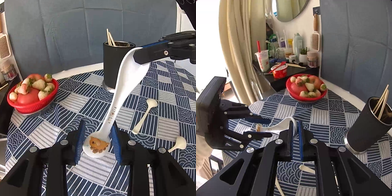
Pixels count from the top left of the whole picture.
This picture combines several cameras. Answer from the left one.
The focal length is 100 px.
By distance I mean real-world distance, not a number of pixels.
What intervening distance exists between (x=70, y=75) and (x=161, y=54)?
42.4 centimetres

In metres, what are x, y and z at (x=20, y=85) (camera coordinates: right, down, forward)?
(-0.256, -0.042, 0.269)

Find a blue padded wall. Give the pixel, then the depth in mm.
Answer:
[80,30], 401 mm

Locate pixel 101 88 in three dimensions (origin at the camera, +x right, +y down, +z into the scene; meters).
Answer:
(0.014, -0.033, 0.374)

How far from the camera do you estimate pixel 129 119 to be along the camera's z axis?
0.265m

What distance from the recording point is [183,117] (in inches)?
9.72

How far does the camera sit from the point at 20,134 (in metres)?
0.224

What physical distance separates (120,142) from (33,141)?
23.9cm

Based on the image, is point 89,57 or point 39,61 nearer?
point 39,61

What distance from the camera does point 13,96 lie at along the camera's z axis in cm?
21.6

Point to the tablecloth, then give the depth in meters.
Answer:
[80, 105], 0.313 meters

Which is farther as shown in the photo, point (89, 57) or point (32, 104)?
point (89, 57)

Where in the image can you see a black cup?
(117,67)

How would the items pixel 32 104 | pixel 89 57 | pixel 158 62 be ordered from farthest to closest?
pixel 158 62
pixel 89 57
pixel 32 104

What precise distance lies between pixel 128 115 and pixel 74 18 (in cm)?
45.4

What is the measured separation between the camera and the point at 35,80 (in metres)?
0.262

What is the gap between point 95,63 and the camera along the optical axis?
539 mm

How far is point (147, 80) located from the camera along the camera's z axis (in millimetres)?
414

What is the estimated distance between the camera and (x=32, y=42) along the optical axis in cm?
35.1

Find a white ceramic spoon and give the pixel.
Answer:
[119, 95]

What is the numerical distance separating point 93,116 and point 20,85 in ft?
0.856
